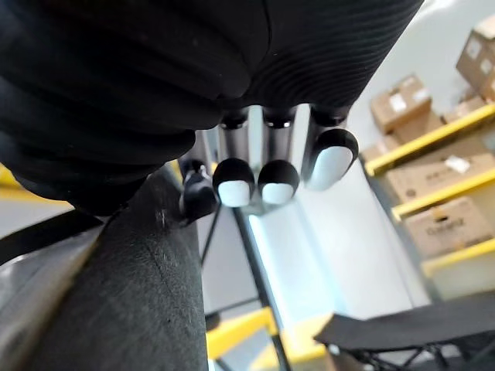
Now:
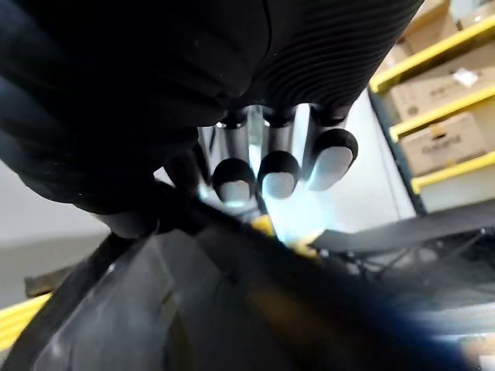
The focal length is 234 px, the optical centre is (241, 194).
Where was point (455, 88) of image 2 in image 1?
[449, 174]
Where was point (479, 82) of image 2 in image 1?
[472, 168]
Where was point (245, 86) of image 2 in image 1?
on the gripper
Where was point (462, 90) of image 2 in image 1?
[456, 176]
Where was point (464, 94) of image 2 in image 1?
[459, 179]
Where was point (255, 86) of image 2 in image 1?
on the gripper
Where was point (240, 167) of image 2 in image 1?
on the gripper
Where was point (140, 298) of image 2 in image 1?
out of view
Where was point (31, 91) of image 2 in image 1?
on the gripper
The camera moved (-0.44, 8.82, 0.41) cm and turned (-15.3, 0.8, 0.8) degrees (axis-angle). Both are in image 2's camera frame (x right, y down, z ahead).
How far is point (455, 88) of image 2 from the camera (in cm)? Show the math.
In image 1: (449, 174)
Lens distortion: small
Without the rotation = (449, 174) rotated by (15.3, -0.8, -0.8) degrees = (455, 106)
Parallax in y = 106 - 88 = 18 px
Pixels from centre = 106 - 194 = -88 px
Depth = (focal length · move down - pixels from centre · move ahead) / parallax = (234 · 8.82 - (-88) · 0.41) / 18 = (2063.88 - (-36.08)) / 18 = 2099.96 / 18 = 116.7 cm
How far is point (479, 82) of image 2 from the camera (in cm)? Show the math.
In image 1: (472, 168)
Lens distortion: too large to triangulate
Depth by eye ≈ 109.5 cm
